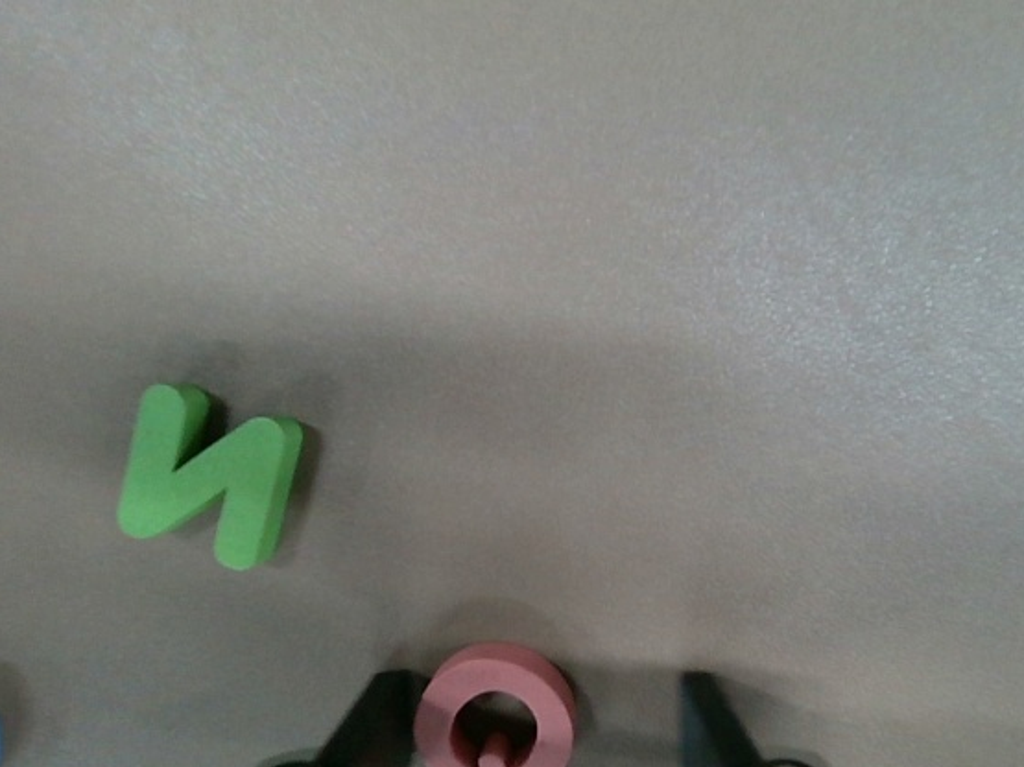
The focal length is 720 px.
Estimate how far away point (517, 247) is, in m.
0.14
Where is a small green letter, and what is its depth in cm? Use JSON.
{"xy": [176, 480], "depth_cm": 14.0}
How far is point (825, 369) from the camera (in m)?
0.14
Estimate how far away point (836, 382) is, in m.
0.14
